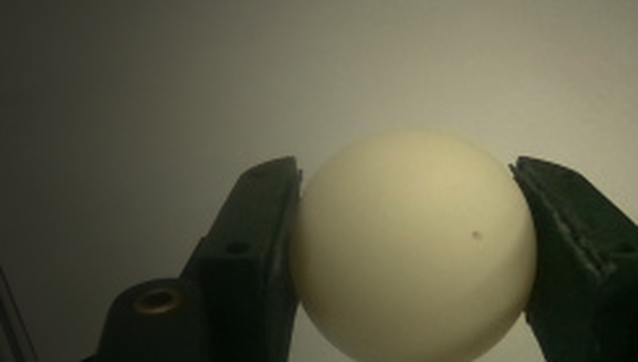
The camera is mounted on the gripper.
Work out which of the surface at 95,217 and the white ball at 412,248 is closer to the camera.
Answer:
white ball at 412,248
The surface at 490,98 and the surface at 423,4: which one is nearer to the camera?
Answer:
surface at 490,98
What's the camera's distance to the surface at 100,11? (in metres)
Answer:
0.312
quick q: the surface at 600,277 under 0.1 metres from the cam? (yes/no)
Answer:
yes
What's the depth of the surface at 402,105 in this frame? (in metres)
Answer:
0.300
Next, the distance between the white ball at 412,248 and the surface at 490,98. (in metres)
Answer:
0.268
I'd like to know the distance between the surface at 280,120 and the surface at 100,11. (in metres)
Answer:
0.123
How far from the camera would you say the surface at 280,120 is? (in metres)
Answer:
0.276
